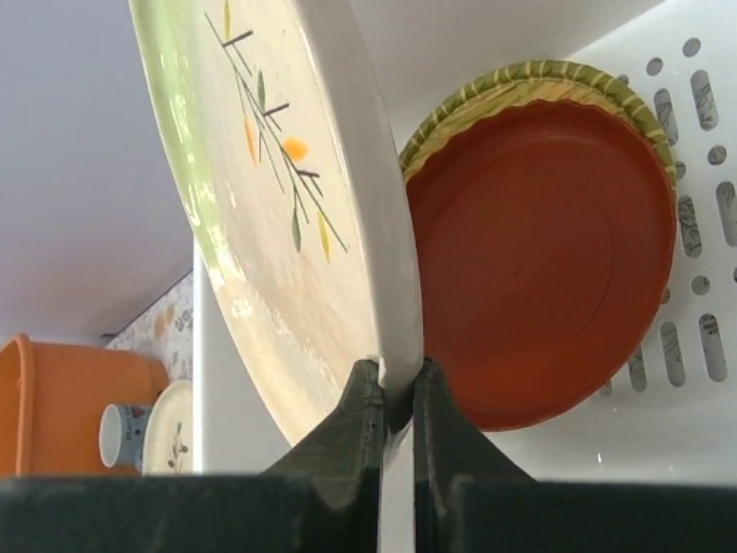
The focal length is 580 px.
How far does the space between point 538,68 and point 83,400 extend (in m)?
0.620

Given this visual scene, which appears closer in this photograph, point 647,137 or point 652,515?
point 652,515

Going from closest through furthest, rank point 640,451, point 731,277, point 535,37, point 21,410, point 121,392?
point 731,277 < point 640,451 < point 535,37 < point 21,410 < point 121,392

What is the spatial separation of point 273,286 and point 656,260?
0.550ft

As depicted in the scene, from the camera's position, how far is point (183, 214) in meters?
0.641

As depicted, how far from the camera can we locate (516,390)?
28.3 centimetres

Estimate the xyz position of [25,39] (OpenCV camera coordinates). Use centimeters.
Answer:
(-22.4, -15.6, 40.0)

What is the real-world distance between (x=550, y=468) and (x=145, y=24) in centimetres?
28.9

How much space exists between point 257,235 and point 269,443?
143 mm

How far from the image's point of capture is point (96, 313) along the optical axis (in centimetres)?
89.6

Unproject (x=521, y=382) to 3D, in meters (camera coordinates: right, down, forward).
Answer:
(0.076, 0.053, 0.284)

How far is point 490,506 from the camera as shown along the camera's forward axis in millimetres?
32

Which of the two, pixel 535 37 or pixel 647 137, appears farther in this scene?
pixel 535 37

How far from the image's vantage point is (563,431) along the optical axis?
0.308 m

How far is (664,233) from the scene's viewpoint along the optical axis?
249 mm

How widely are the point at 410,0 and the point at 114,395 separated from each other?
600mm

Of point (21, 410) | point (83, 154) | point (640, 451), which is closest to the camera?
point (640, 451)

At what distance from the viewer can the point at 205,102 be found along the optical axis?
0.220 metres

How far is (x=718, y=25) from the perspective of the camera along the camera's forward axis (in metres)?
0.267

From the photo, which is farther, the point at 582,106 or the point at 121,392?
the point at 121,392

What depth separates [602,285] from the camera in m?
0.271

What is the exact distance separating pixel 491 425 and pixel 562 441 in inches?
2.28

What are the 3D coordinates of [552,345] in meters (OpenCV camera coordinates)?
(0.092, 0.035, 0.282)
